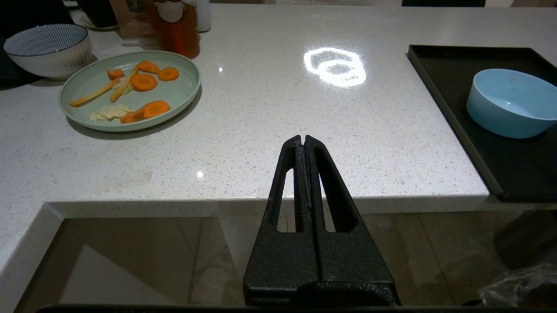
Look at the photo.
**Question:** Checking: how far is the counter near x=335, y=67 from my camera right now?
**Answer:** 526 mm

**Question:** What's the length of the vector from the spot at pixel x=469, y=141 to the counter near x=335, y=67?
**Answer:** 262 mm

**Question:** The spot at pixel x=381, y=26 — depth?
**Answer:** 665 mm

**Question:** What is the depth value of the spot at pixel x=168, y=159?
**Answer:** 365 mm

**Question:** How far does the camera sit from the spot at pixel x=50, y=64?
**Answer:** 429 mm

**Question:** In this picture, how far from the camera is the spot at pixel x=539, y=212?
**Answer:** 1023 mm

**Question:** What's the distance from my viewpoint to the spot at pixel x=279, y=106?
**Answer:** 443 mm

